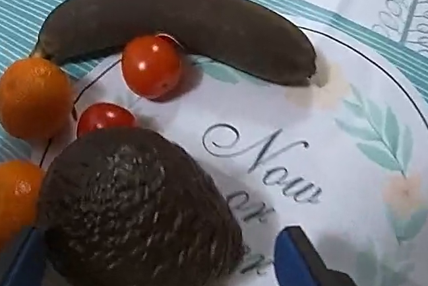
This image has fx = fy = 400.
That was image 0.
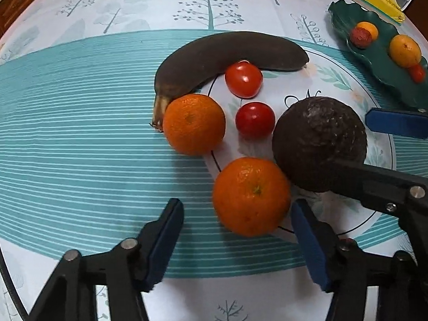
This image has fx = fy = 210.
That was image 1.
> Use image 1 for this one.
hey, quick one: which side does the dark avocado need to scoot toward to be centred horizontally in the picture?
left
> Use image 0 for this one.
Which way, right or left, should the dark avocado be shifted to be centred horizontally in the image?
right
